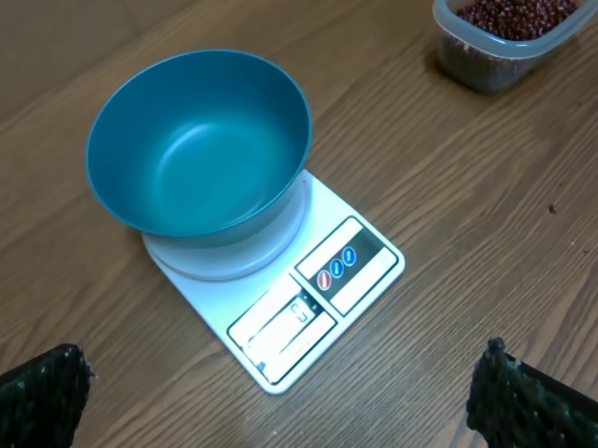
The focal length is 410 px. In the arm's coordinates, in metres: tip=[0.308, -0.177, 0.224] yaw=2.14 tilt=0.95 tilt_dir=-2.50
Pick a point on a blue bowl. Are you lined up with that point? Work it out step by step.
Blue bowl: pixel (199, 142)
Going straight down, the gripper lands at: (313, 416)
Offset right in the image ≈ -0.095 m
Offset up in the image ≈ 0.221 m
Image right, in the arm's axes = (cos(yaw), sin(yaw)) = (cos(2.14), sin(2.14)) = (-0.539, 0.842)
Image up, in the arm's axes = (-sin(yaw), cos(yaw)) = (-0.842, -0.539)
Move = offset right × image right + offset up × image up = -0.095 × (-0.539, 0.842) + 0.221 × (-0.842, -0.539) = (-0.135, -0.199) m
Target = tip + move = (0.308, -0.177) + (-0.135, -0.199) = (0.173, -0.376) m
Distance to move = √((-0.135)² + (-0.199)²) = 0.240 m
Lined up (within 0.02 m)? 0.240 ≥ 0.02, so no
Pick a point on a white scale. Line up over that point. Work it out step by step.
White scale: pixel (279, 288)
Going straight down, the gripper lands at: (313, 416)
Offset right in the image ≈ -0.023 m
Offset up in the image ≈ 0.092 m
Image right, in the arm's axes = (cos(yaw), sin(yaw)) = (cos(2.14), sin(2.14)) = (-0.539, 0.842)
Image up, in the arm's axes = (-sin(yaw), cos(yaw)) = (-0.842, -0.539)
Move = offset right × image right + offset up × image up = -0.023 × (-0.539, 0.842) + 0.092 × (-0.842, -0.539) = (-0.065, -0.069) m
Target = tip + move = (0.308, -0.177) + (-0.065, -0.069) = (0.243, -0.246) m
Distance to move = √((-0.065)² + (-0.069)²) = 0.095 m
Lined up before moving (within 0.02 m)? 0.095 ≥ 0.02, so no
